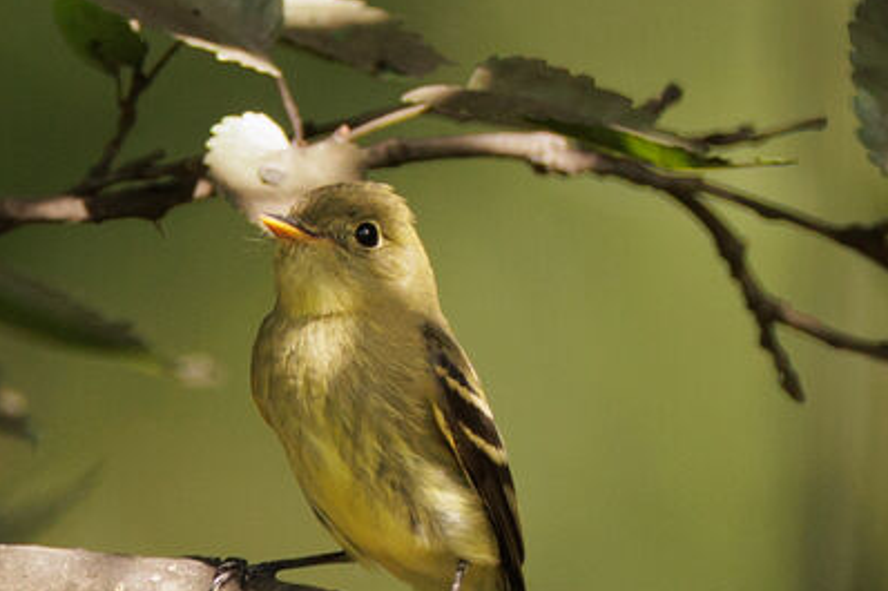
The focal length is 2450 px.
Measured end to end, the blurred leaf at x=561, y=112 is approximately 58 millimeters.
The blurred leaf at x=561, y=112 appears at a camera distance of 394 millimeters.
